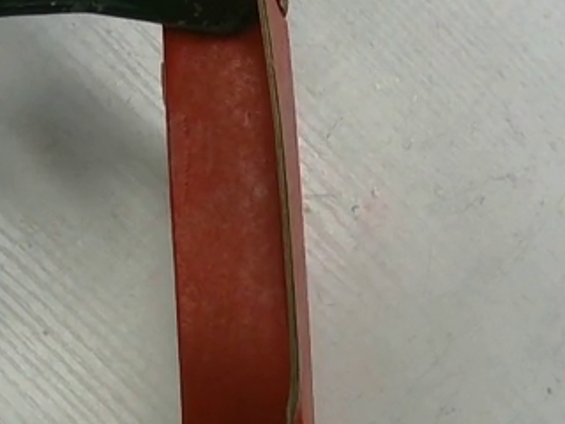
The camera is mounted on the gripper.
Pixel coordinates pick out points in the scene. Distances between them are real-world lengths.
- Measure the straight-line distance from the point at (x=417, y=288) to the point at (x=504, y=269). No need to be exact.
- ~3 centimeters.
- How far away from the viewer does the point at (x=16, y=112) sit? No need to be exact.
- ~20 centimeters.
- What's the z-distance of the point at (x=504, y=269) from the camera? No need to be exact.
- ~21 centimeters.
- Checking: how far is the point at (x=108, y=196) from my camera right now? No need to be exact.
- ~20 centimeters.
